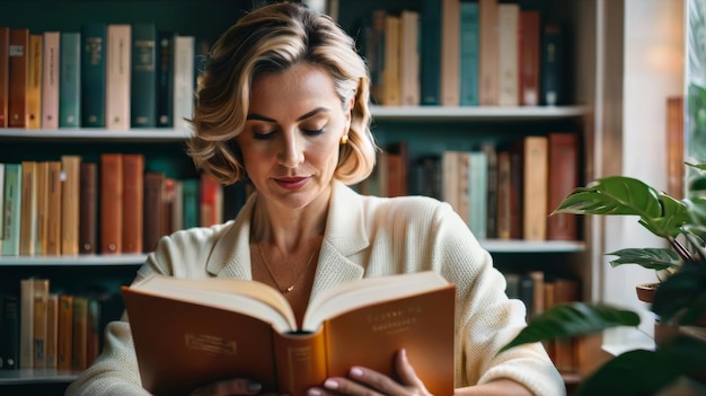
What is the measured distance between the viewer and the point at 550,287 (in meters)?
2.34

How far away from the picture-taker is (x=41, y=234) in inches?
86.3

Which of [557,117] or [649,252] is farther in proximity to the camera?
[557,117]

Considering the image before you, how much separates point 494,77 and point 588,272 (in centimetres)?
64

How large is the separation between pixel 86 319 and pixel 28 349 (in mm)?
176

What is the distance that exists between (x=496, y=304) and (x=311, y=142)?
1.40 ft

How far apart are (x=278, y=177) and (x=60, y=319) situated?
1.16 metres

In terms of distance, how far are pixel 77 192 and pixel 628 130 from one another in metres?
1.55

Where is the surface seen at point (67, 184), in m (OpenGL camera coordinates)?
(-0.81, 0.04, -2.21)

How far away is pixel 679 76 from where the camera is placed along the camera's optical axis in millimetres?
2164

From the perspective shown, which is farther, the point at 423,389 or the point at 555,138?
the point at 555,138

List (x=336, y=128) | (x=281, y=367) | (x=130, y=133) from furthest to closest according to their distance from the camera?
(x=130, y=133) → (x=336, y=128) → (x=281, y=367)

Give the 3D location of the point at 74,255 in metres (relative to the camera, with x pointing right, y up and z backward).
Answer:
(-0.79, -0.16, -2.21)

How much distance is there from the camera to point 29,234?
218 cm

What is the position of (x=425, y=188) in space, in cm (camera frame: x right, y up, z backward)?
(22, 3, -234)

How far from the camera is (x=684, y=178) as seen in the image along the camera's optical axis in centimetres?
211

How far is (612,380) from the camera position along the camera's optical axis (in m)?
0.70

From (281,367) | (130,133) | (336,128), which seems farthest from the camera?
(130,133)

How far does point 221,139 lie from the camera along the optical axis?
4.68ft

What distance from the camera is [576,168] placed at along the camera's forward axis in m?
2.31

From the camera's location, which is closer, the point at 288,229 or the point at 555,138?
the point at 288,229

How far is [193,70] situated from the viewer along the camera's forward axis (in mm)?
2250

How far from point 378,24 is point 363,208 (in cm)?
88
